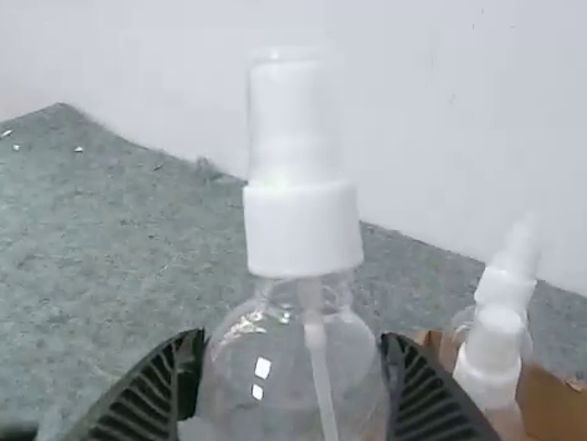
The camera sees the spot at pixel (264, 430) at a depth of 4.4 inches.
The camera sees the spot at pixel (24, 385) at a depth of 13.1 inches.
The camera sees the spot at pixel (180, 192) at a depth of 20.4 inches.
The camera sees the spot at pixel (269, 4) at a depth of 19.6 inches.
The camera sees the spot at pixel (575, 245) at a depth of 17.2 inches.
